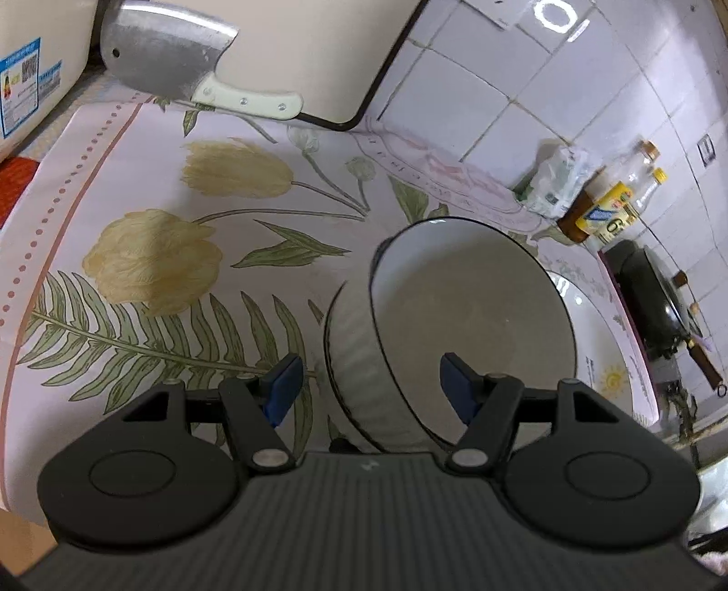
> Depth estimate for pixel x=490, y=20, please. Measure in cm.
Maybe 29.4 cm.
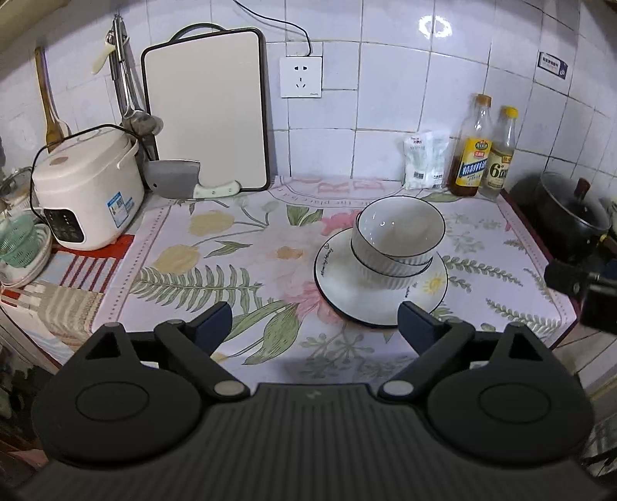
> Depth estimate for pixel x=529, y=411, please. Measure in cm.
Maybe 4.1 cm.
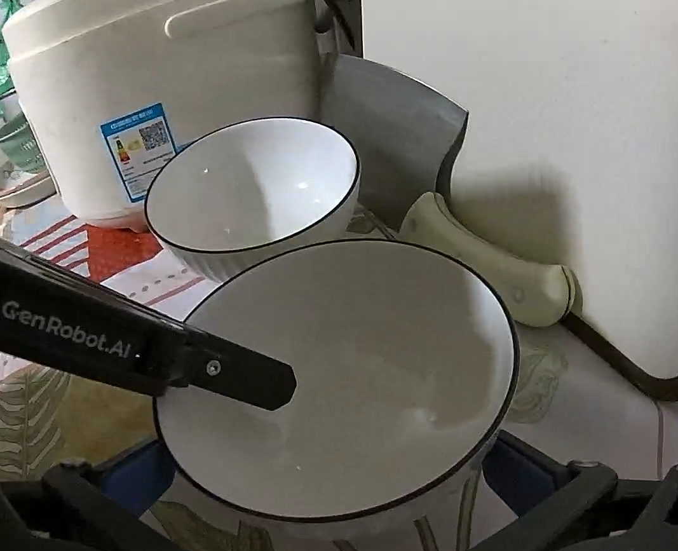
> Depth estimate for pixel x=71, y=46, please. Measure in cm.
Maybe 23.9 cm.
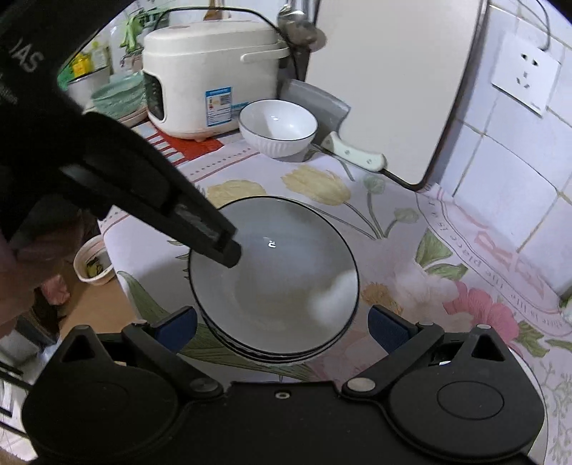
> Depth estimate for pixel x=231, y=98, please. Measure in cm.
Maybe 38.1 cm.
